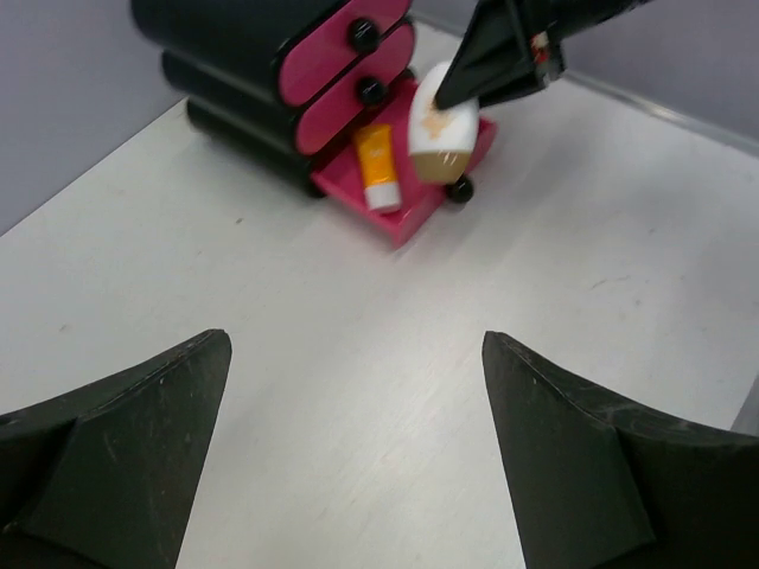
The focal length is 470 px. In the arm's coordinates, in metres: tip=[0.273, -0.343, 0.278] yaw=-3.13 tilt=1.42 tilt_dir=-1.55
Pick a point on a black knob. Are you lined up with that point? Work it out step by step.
Black knob: at (362, 32)
Where the gripper would land if lowered straight down: (392, 476)
Offset right in the image: about -0.010 m
Offset up in the image: about 0.329 m
Image right, in the arm's axes = (cos(yaw), sin(yaw)) = (cos(-3.13), sin(-3.13)) = (-1.000, -0.012)
Image up, in the arm's axes = (-sin(yaw), cos(yaw)) = (0.012, -1.000)
Move = offset right * image right + offset up * image up = -0.010 * (-1.000, -0.012) + 0.329 * (0.012, -1.000) = (0.014, -0.329) m
Target = tip + move = (0.273, -0.343) + (0.014, -0.329) = (0.287, -0.672) m
Distance to move = sqrt(0.014^2 + (-0.329)^2) = 0.329 m
Lined up (within 0.02 m)? 0.329 >= 0.02, so no
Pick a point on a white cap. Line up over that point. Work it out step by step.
White cap: at (383, 196)
Where the gripper would land if lowered straight down: (392, 476)
Offset right in the image: about -0.001 m
Offset up in the image: about 0.260 m
Image right, in the arm's axes = (cos(yaw), sin(yaw)) = (cos(-3.13), sin(-3.13)) = (-1.000, -0.012)
Image up, in the arm's axes = (-sin(yaw), cos(yaw)) = (0.012, -1.000)
Move = offset right * image right + offset up * image up = -0.001 * (-1.000, -0.012) + 0.260 * (0.012, -1.000) = (0.004, -0.260) m
Target = tip + move = (0.273, -0.343) + (0.004, -0.260) = (0.277, -0.603) m
Distance to move = sqrt(0.004^2 + (-0.260)^2) = 0.260 m
Lined up to begin with (within 0.02 m)? 0.260 >= 0.02, so no
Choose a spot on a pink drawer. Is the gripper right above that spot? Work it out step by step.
Pink drawer: at (338, 106)
Where the gripper would land if lowered straight down: (392, 476)
Offset right in the image: about -0.039 m
Offset up in the image: about 0.316 m
Image right, in the arm's axes = (cos(yaw), sin(yaw)) = (cos(-3.13), sin(-3.13)) = (-1.000, -0.012)
Image up, in the arm's axes = (-sin(yaw), cos(yaw)) = (0.012, -1.000)
Move = offset right * image right + offset up * image up = -0.039 * (-1.000, -0.012) + 0.316 * (0.012, -1.000) = (0.043, -0.316) m
Target = tip + move = (0.273, -0.343) + (0.043, -0.316) = (0.316, -0.659) m
Distance to move = sqrt(0.043^2 + (-0.316)^2) = 0.319 m
Lined up (within 0.02 m)? 0.319 >= 0.02, so no
